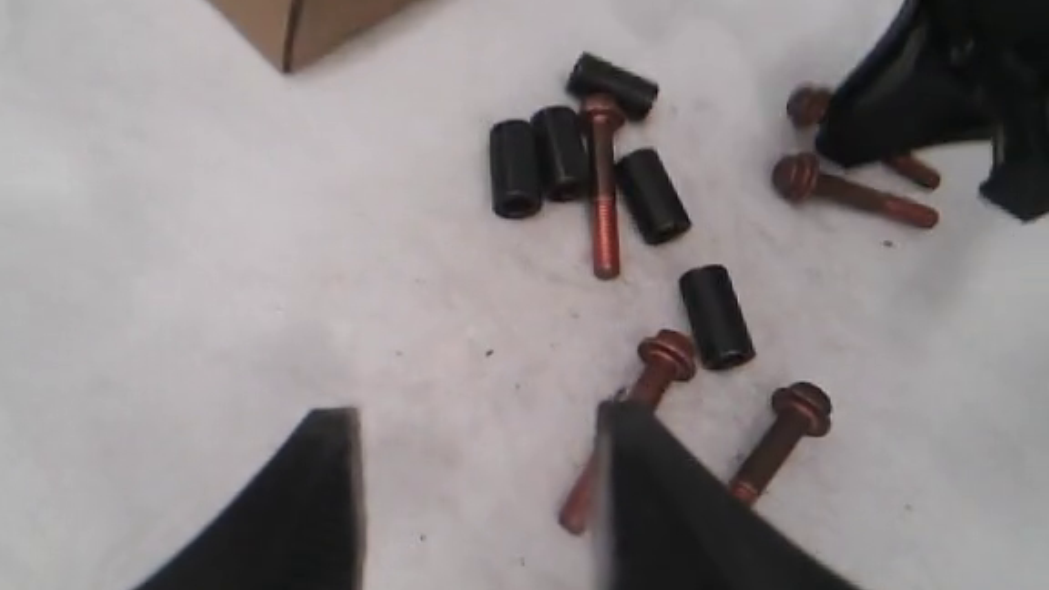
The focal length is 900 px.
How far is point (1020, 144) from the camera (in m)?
0.27
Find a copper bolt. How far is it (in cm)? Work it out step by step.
Pixel: (800, 406)
Edge pixels: (734, 477), (823, 391)
Size in pixels = sqrt((823 - 734)^2 + (477 - 391)^2) = 124 px
True size ≈ 4.2 cm
Depth = focal length * true size / size in pixels = 900 * 4.2 / 124 = 30.5 cm
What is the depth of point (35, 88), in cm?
28.9
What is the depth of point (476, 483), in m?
0.26
